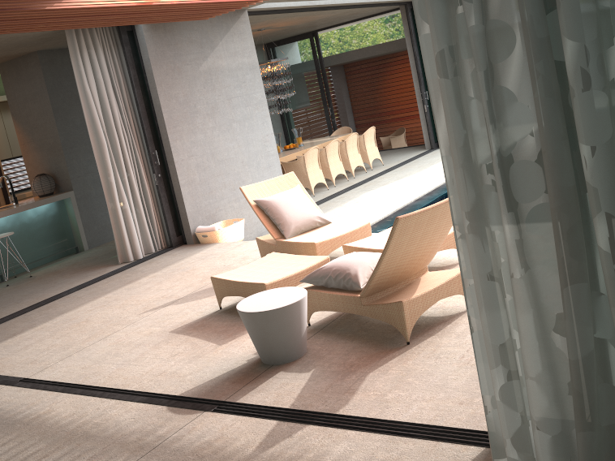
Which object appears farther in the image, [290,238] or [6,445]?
[290,238]

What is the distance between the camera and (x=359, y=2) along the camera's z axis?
518 inches

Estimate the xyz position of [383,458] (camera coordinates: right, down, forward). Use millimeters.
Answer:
(336, 1013, 3243)

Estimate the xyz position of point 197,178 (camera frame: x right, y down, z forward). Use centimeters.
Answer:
(-146, -69, 943)

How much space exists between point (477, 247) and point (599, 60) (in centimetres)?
75

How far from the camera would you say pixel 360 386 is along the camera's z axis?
4.07m

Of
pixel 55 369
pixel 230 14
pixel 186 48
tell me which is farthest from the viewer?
pixel 230 14

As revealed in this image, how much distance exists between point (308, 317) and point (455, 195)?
2.69m

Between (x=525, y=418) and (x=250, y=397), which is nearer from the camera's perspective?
(x=525, y=418)

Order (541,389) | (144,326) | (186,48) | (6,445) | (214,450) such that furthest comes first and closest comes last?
(186,48) → (144,326) → (6,445) → (214,450) → (541,389)

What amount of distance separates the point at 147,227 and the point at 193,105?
68.4 inches

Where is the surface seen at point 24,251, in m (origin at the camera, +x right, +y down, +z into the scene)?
(-3.93, 0.29, 9.88)

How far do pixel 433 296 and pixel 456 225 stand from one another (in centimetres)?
198

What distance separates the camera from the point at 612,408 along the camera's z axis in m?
2.58

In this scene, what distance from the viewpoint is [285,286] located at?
5.64 meters

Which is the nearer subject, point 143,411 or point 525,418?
point 525,418

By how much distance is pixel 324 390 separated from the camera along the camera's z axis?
4.12 metres

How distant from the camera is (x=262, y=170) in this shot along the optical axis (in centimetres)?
1057

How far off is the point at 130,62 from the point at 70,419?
18.2ft

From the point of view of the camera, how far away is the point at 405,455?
3.23 metres

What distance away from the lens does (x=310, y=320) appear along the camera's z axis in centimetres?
537

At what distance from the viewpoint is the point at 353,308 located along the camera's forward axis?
480 cm

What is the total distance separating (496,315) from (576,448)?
573mm
